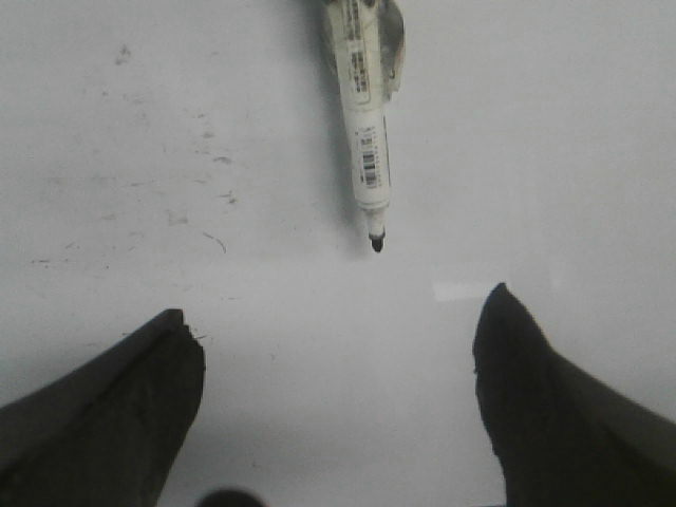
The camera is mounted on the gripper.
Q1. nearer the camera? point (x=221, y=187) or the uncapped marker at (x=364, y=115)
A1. The nearer one is the uncapped marker at (x=364, y=115).

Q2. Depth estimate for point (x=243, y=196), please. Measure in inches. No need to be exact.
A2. I'd estimate 9 in.

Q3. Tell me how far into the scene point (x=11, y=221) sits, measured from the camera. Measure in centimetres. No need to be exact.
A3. Point (x=11, y=221) sits about 22 cm away.

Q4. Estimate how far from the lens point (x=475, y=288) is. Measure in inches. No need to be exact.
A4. Depth: 10 in.

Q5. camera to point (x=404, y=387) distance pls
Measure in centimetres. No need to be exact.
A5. Looks like 28 cm.

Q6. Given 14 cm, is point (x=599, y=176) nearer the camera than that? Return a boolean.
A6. False

